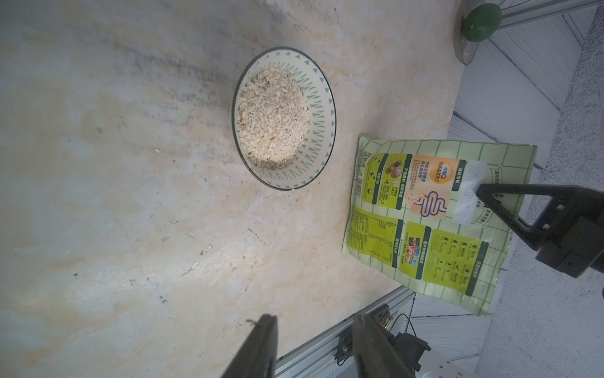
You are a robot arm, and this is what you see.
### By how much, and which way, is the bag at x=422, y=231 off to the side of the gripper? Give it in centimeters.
The lateral move that lines the hand up with the bag is 15.6 centimeters right.

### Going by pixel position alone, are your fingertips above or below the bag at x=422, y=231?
In the picture, the fingertips are below the bag at x=422, y=231.

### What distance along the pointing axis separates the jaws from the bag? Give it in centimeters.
The bag lies ahead of the gripper tips, along the gripper axis, by 17.7 centimeters.

